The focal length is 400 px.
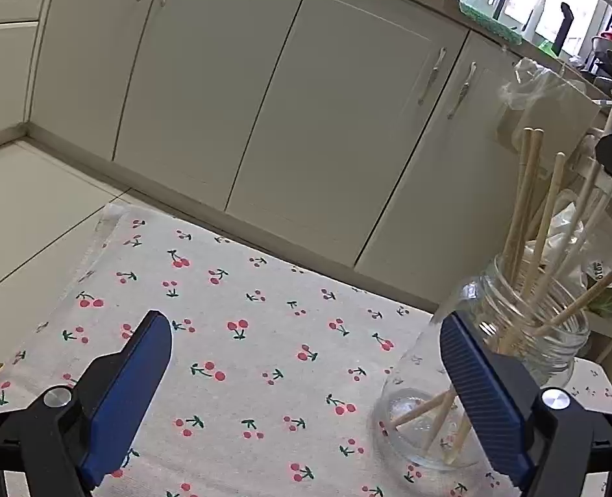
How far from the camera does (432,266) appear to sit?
103.2 cm

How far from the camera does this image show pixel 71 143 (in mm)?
1053

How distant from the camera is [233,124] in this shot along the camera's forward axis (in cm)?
94.8

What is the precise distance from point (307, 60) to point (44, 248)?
0.751 m

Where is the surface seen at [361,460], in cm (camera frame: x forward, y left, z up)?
(20.1, -3.1, -11.9)

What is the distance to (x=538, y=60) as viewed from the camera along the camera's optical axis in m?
0.730

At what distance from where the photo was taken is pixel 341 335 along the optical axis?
0.282 m

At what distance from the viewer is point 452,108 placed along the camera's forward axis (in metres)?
0.830

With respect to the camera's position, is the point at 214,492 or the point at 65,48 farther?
the point at 65,48

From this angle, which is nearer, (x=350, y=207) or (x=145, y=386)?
(x=145, y=386)

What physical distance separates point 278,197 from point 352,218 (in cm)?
19.5

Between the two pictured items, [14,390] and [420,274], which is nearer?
[14,390]

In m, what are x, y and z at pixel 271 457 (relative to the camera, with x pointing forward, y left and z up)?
(0.183, 0.017, -0.106)

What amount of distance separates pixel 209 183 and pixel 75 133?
472 millimetres

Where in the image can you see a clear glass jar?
[405, 405]

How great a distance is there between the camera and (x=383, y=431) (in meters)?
0.224

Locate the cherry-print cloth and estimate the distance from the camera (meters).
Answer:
(242, 307), 0.266 meters

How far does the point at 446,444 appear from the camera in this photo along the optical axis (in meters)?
0.199

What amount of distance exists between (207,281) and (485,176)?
0.814 meters
